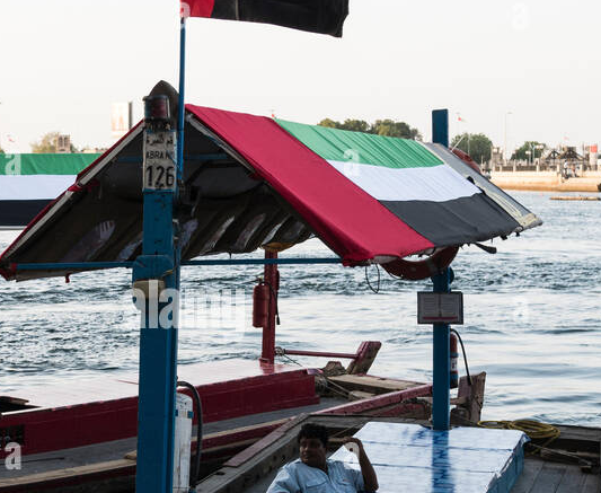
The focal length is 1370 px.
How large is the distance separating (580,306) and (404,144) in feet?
145

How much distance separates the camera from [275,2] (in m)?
7.37

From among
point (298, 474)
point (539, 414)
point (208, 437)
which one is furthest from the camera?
point (539, 414)

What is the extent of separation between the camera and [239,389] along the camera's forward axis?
18.8m

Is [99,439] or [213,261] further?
[99,439]

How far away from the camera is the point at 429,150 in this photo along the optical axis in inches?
495

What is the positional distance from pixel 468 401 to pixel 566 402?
562 inches

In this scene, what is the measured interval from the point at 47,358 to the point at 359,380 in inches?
741

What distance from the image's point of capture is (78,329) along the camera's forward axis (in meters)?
45.0

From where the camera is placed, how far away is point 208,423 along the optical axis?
18309 millimetres

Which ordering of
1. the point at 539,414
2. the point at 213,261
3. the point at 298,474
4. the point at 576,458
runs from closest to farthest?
the point at 213,261 → the point at 298,474 → the point at 576,458 → the point at 539,414

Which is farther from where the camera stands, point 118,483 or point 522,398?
point 522,398

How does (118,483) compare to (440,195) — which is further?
(118,483)

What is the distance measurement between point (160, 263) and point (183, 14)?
131cm

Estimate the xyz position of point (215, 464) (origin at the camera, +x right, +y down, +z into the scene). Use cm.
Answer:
(-109, 281, 1748)

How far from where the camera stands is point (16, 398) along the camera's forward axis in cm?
1688

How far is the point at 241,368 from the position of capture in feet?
64.9

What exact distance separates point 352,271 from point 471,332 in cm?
3137

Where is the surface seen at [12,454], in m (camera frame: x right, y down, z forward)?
(-3.37, 2.42, 15.70)

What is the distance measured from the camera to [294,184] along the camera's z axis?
289 inches

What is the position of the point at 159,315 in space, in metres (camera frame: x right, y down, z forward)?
(-0.69, 0.34, 6.71)

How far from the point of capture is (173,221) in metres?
6.87

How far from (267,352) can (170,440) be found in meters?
13.6
